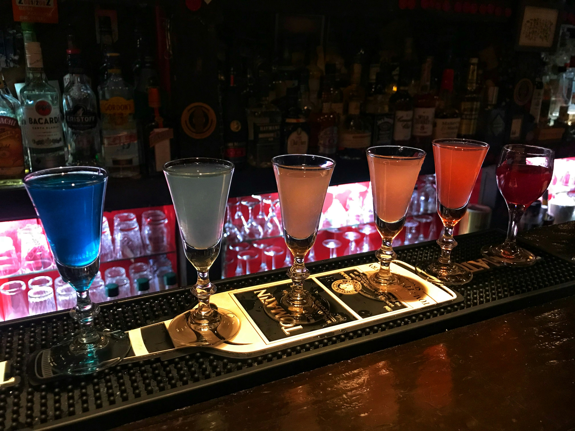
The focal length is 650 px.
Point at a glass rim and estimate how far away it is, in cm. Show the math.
Position in the image: (67, 170)
Opposite edges: (22, 180), (107, 170)
Size in pixels = sqrt((107 - 22)^2 + (180 - 170)^2) = 86 px
Physical size: about 6.0 cm
Depth = focal length * physical size / size in pixels = 650 * 6.0 / 86 = 45.3 cm
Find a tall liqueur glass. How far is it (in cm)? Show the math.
Position in the image: (77, 259)
Opposite edges: (63, 168), (92, 371)
Size in pixels = sqrt((92 - 63)^2 + (371 - 168)^2) = 205 px
Physical size: about 14.0 cm
Depth = focal length * physical size / size in pixels = 650 * 14.0 / 205 = 44.4 cm
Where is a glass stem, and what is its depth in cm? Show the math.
Position in the image: (86, 316)
Opposite edges: (81, 291), (89, 343)
Size in pixels = sqrt((89 - 81)^2 + (343 - 291)^2) = 53 px
Physical size: about 3.7 cm
Depth = focal length * physical size / size in pixels = 650 * 3.7 / 53 = 45.4 cm
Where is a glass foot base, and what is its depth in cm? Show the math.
Position in the image: (89, 353)
Opposite edges: (50, 362), (129, 343)
Size in pixels = sqrt((129 - 50)^2 + (362 - 343)^2) = 81 px
Physical size: about 5.6 cm
Depth = focal length * physical size / size in pixels = 650 * 5.6 / 81 = 44.9 cm
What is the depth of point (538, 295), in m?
0.55
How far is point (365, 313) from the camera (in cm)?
50.8
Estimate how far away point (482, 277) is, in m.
0.58
